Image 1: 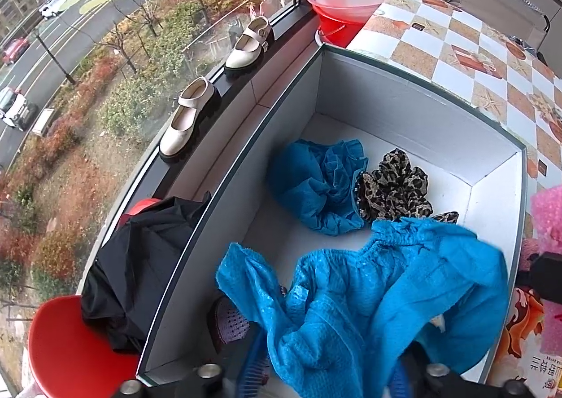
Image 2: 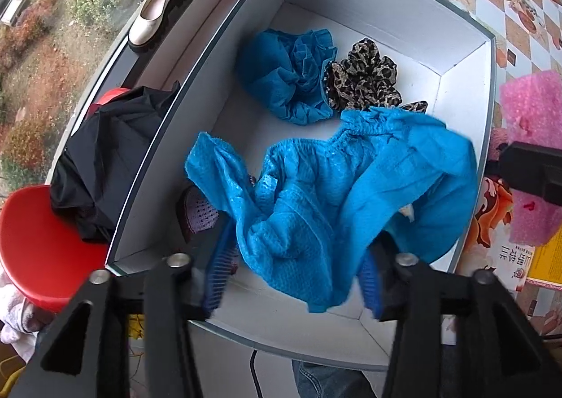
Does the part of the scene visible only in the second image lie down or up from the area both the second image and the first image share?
Down.

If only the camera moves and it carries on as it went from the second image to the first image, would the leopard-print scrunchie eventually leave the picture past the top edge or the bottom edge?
The bottom edge.

